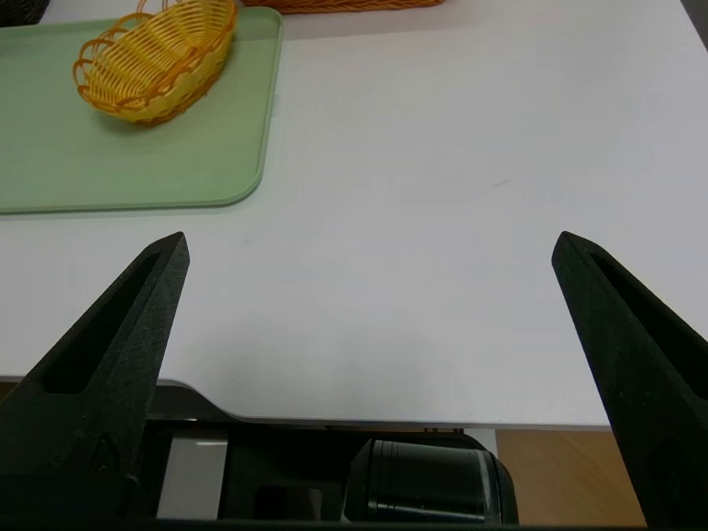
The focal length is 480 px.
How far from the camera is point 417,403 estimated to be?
1.005ft

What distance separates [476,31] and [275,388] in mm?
400

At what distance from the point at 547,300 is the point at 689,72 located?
274 mm

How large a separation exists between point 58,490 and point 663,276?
38.0 cm

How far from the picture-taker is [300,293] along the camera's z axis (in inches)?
13.83

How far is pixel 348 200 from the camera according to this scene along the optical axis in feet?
1.282

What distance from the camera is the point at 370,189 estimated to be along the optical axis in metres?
0.396

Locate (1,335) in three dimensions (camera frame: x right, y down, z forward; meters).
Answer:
(-0.270, 0.054, 0.349)

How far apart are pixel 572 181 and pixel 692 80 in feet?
0.537

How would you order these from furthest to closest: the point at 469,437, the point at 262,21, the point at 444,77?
the point at 262,21
the point at 444,77
the point at 469,437

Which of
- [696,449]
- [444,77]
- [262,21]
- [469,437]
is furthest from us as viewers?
[262,21]

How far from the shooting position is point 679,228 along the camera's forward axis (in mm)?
359

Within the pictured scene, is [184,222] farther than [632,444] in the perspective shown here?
Yes

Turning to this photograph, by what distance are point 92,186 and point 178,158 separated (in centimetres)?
8.1

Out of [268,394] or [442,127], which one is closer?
[268,394]

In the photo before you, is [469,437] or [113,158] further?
[113,158]

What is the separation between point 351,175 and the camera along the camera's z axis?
40.4 cm

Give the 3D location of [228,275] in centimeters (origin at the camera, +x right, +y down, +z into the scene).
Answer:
(-9.7, 0.8, 36.2)

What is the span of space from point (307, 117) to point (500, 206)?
0.192 metres

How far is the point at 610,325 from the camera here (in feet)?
0.312

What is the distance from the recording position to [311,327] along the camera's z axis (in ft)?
1.106

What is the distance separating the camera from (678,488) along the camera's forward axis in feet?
0.245

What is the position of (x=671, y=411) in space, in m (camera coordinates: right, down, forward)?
(0.049, 0.023, 0.077)
